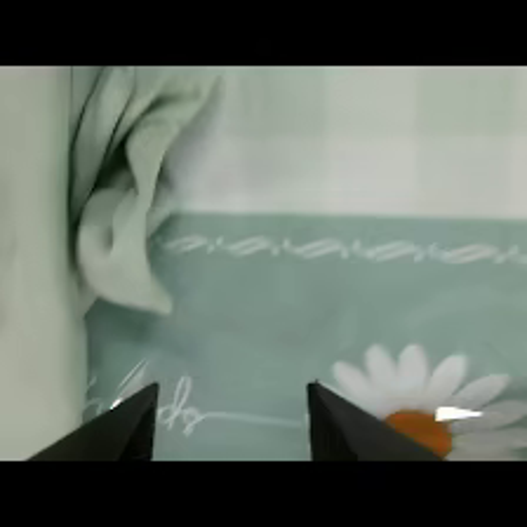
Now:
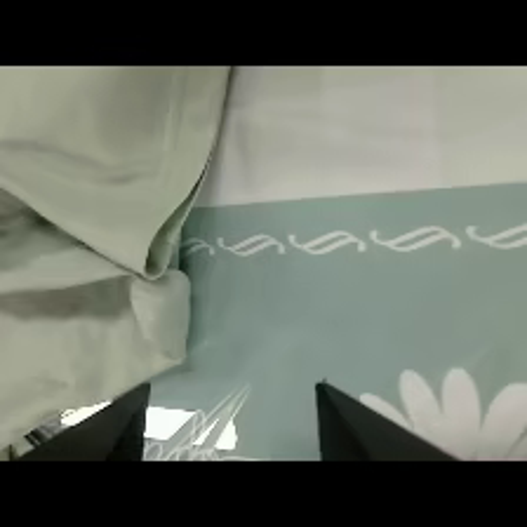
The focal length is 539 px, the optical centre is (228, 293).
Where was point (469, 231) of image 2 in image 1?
[433, 246]
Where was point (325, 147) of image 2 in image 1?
[327, 170]
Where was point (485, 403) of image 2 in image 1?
[430, 373]
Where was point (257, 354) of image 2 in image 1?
[247, 334]
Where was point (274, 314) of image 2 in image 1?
[266, 302]
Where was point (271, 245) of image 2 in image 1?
[270, 245]
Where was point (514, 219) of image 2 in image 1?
[466, 239]
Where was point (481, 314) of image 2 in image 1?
[434, 307]
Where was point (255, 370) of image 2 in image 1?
[243, 348]
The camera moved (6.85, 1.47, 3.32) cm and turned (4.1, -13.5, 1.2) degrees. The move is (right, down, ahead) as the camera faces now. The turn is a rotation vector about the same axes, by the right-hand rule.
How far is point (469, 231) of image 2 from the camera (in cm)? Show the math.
In image 1: (433, 246)
Lens distortion: small
With the camera's turn undone = (433, 246) rotated by (-4.1, 13.5, -1.2) degrees = (594, 275)
Parallax in x = 594 - 469 = 125 px
Pixels from centre = 594 - 228 = 366 px
Depth = (focal length × move right - pixels from centre × move ahead) / parallax = (539 × 6.85 - 366 × 3.32) / 125 = (3692.15 - 1215.12) / 125 = 2477.03 / 125 = 19.8 cm
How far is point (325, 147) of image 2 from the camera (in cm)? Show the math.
In image 1: (327, 170)
Lens distortion: small
With the camera's turn undone = (327, 170) rotated by (-4.1, 13.5, -1.2) degrees = (462, 199)
Parallax in x = 462 - 325 = 137 px
Pixels from centre = 462 - 228 = 234 px
Depth = (focal length × move right - pixels from centre × move ahead) / parallax = (539 × 6.85 - 234 × 3.32) / 137 = (3692.15 - 776.88) / 137 = 2915.27 / 137 = 21.3 cm
